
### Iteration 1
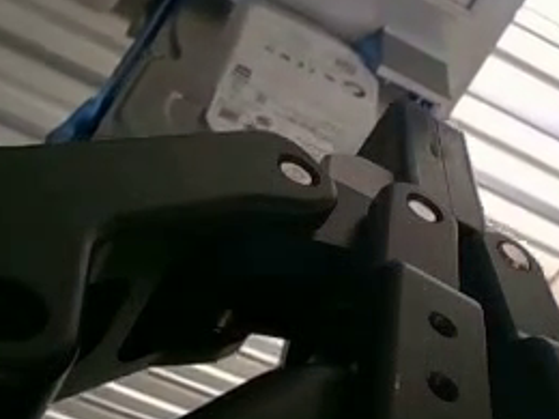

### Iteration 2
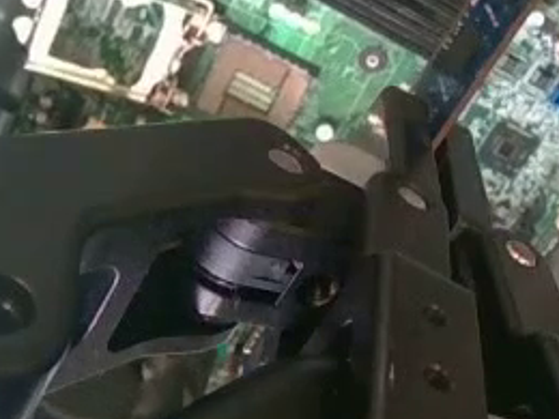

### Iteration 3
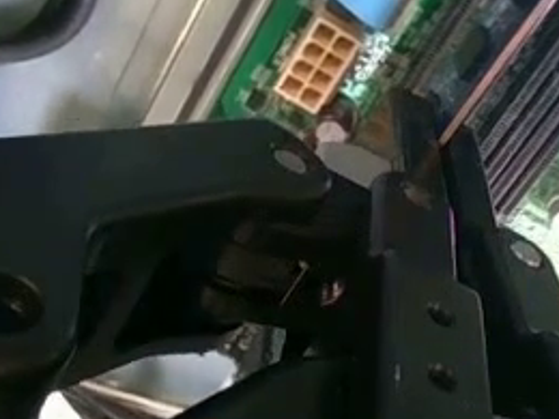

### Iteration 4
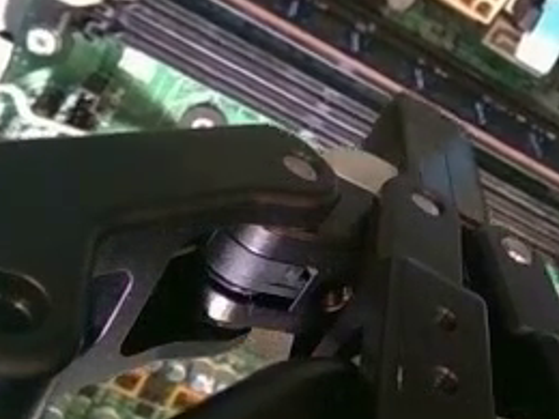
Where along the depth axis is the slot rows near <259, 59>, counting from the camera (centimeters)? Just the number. 20.4
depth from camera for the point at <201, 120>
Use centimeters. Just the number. 22.0
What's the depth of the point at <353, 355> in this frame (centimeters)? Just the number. 9.6
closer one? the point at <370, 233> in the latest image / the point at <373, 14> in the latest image point at <370, 233> in the latest image
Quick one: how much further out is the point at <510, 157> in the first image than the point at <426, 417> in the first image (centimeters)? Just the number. 32.0
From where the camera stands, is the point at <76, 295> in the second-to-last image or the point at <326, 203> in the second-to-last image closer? point at <76, 295> in the second-to-last image
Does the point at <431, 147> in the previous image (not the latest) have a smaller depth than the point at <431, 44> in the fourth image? yes
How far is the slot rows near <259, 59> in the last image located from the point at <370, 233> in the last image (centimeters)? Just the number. 10.0
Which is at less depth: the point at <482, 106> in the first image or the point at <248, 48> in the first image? point at <248, 48> in the first image
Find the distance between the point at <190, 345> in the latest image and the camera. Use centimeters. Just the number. 10.8
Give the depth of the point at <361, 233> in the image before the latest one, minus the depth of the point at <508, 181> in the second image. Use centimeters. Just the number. -26.4
